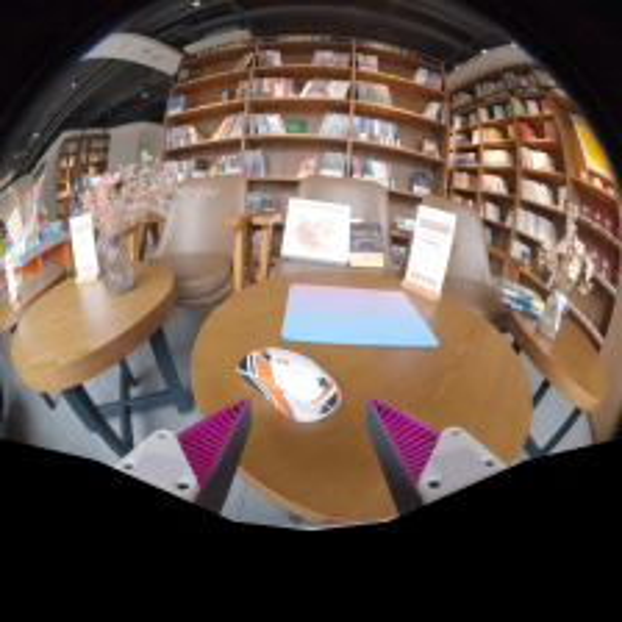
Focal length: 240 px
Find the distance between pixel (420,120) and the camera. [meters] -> ~1.42m.
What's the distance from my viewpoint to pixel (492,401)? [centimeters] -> ~25cm.
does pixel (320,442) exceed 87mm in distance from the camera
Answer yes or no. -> Yes.
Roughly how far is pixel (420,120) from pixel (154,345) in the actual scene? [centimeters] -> ~236cm.
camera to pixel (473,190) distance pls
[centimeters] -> ~239cm.
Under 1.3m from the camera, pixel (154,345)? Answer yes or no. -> Yes.
